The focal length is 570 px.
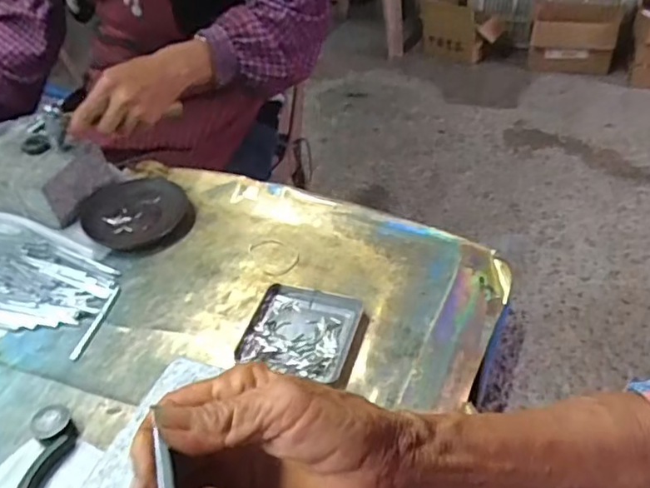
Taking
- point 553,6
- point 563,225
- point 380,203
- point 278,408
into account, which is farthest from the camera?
point 553,6

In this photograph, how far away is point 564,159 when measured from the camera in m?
1.605

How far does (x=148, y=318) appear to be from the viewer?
0.558m

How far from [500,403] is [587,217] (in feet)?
2.016

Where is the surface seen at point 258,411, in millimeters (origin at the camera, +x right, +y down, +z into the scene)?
(-27, 69, 235)

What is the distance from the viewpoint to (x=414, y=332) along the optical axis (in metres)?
0.512

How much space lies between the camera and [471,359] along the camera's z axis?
0.509 meters

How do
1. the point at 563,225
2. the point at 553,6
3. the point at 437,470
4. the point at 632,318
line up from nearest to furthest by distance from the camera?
1. the point at 437,470
2. the point at 632,318
3. the point at 563,225
4. the point at 553,6

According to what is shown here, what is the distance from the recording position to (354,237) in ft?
2.022

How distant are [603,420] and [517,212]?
4.076 feet

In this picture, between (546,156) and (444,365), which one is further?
(546,156)

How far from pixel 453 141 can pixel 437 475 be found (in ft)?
5.292

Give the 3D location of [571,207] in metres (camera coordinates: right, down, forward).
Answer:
(0.630, -0.093, 1.464)

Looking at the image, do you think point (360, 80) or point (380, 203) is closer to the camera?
point (380, 203)

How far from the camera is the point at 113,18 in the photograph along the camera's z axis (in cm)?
94.4

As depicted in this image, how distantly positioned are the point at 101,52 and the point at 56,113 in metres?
0.345

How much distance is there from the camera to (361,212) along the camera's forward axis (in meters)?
0.637

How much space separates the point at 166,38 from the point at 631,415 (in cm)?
80.4

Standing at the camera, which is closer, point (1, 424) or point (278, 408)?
point (278, 408)

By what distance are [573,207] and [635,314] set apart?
364 millimetres

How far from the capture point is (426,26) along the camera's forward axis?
8.226 ft

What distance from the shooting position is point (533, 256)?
4.404 feet

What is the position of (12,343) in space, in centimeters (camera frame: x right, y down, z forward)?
(-30.2, 9.6, 55.2)
